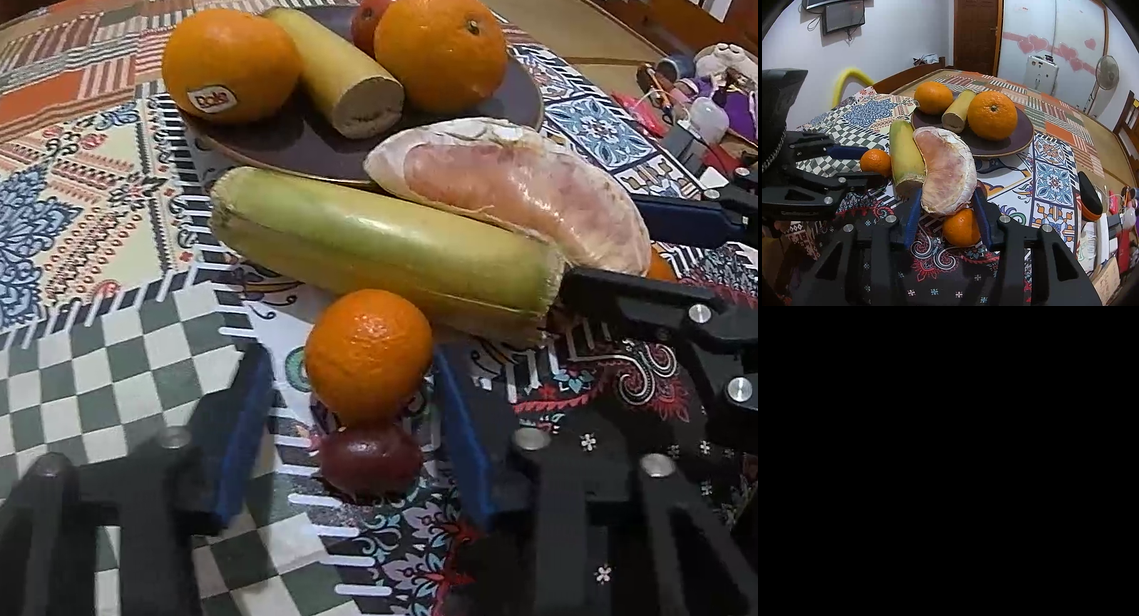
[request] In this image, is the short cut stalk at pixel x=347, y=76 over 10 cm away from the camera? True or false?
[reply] True
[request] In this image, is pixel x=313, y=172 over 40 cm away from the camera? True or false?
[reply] False
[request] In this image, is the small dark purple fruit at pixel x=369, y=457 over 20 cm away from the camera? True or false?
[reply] False
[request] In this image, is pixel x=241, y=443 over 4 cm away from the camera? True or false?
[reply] True
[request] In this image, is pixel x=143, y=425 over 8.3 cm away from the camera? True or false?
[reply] True
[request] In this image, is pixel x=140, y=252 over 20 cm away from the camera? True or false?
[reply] False
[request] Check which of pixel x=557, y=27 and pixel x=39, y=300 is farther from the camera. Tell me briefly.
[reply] Looks like pixel x=557, y=27.
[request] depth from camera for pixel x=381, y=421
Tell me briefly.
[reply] 11.5 cm, roughly.
